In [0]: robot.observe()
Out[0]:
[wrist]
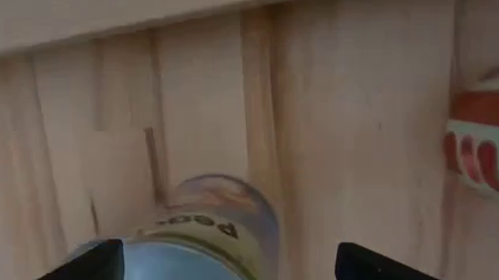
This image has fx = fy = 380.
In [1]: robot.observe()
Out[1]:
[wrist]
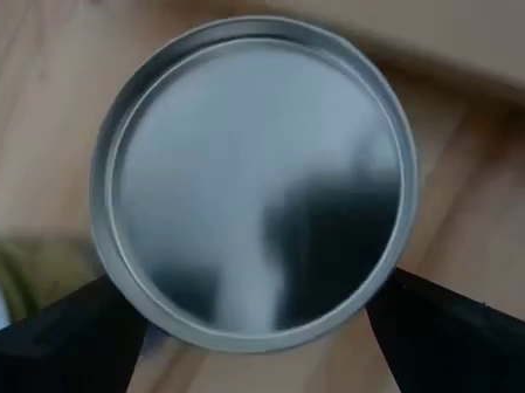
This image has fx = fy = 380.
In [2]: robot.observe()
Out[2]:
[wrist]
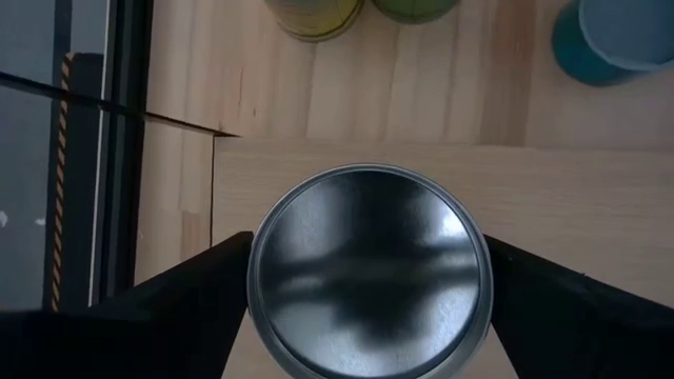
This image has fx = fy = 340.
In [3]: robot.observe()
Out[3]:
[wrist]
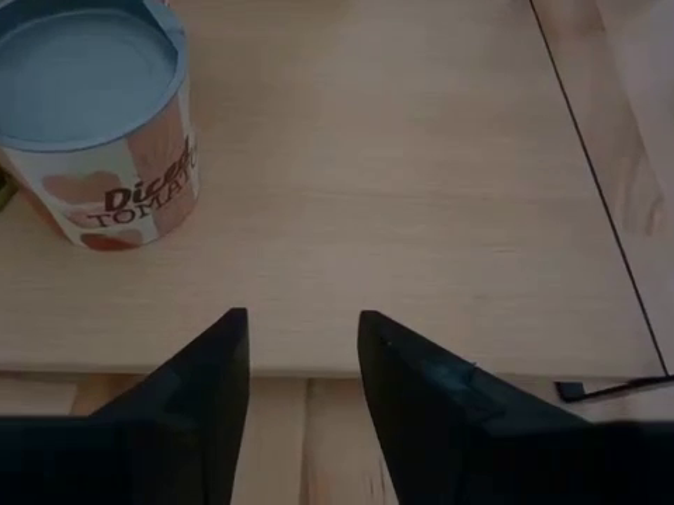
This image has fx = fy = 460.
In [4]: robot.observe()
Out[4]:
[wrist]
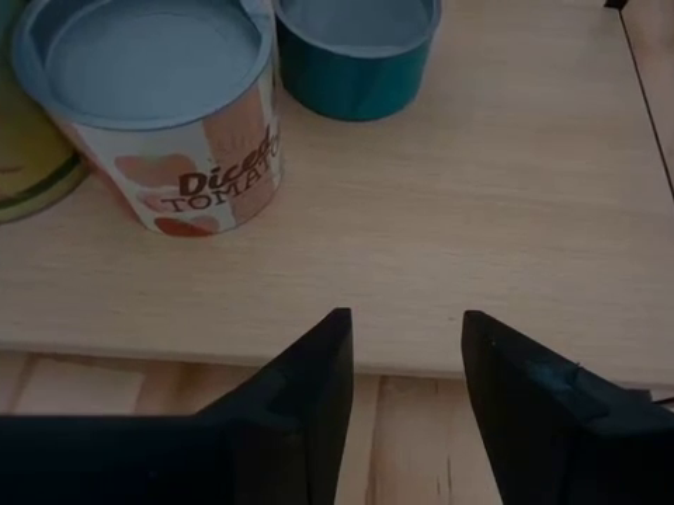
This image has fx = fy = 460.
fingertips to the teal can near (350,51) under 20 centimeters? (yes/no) yes
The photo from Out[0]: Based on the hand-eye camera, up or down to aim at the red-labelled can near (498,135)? up
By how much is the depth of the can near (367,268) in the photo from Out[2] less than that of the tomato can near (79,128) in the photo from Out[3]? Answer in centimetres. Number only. 3.5
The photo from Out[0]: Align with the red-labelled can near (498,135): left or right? right
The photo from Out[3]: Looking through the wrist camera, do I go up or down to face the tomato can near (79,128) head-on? up
